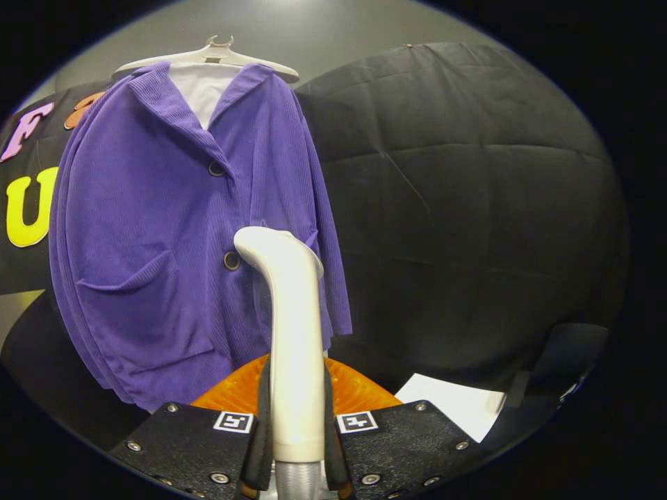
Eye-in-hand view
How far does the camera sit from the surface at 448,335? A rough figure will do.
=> approximately 57 cm
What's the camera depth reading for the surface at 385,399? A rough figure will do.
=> approximately 8 cm
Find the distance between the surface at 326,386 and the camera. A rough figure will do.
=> approximately 10 cm
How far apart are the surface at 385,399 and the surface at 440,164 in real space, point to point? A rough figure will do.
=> approximately 62 cm
